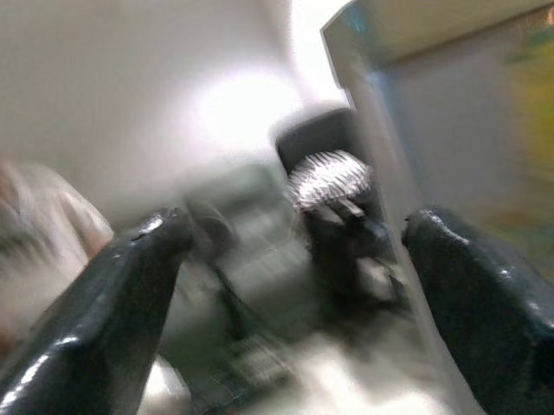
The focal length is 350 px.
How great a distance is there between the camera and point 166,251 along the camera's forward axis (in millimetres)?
83

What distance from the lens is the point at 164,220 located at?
0.09m

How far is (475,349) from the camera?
71mm

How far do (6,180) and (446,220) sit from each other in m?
1.07

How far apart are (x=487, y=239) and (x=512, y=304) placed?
0.058 feet

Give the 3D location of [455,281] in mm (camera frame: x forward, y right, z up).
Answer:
(76, 39, -17)

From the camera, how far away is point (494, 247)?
71 mm

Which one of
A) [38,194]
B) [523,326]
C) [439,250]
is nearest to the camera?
[523,326]

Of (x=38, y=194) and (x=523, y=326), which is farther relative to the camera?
(x=38, y=194)

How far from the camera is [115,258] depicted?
0.230ft

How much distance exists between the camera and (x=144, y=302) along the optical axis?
0.07 metres

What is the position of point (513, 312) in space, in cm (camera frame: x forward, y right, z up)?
(6.0, 4.1, -1.9)

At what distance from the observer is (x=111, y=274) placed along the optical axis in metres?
0.07

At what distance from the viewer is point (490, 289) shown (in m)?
0.07

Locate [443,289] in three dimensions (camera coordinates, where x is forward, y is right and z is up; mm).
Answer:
(81, 39, -20)

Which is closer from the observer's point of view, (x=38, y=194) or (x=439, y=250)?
(x=439, y=250)

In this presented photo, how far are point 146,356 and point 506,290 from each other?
0.07 m

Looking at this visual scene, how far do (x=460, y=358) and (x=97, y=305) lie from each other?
7.5cm

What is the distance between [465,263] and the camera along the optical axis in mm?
72

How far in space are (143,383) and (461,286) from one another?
0.07 metres

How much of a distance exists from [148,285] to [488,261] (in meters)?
0.07

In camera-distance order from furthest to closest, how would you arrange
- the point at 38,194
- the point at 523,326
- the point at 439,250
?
the point at 38,194
the point at 439,250
the point at 523,326
